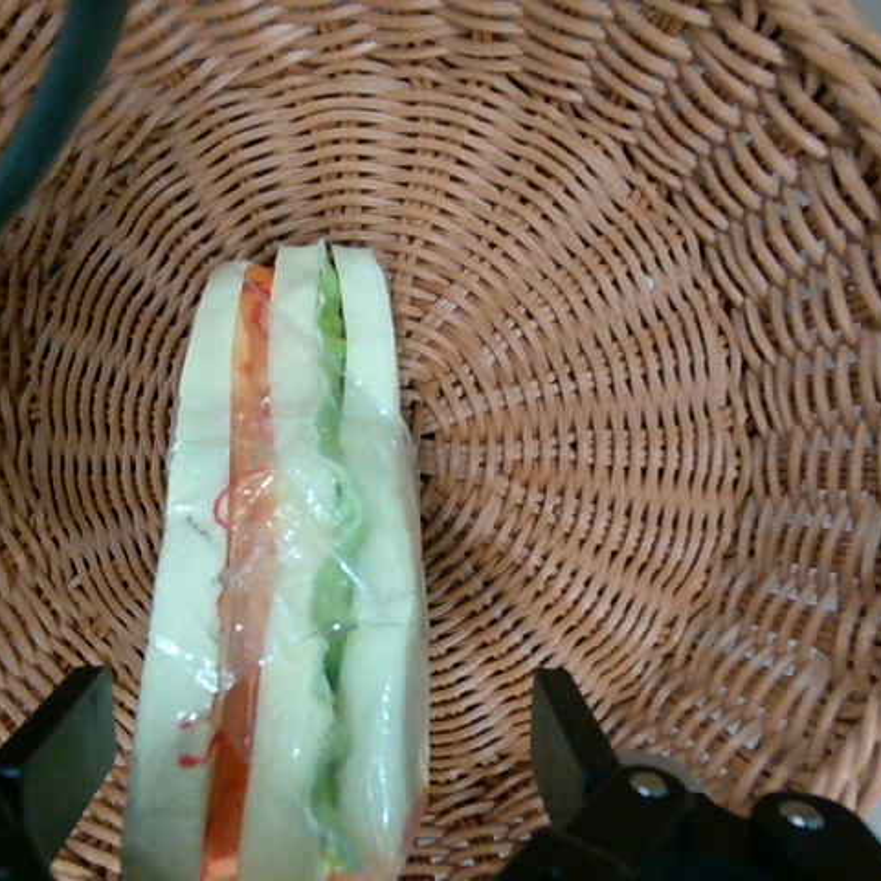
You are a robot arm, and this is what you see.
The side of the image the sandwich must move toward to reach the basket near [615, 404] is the right.
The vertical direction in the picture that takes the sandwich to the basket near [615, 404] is up.
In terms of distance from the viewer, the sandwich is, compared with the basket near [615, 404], closer.
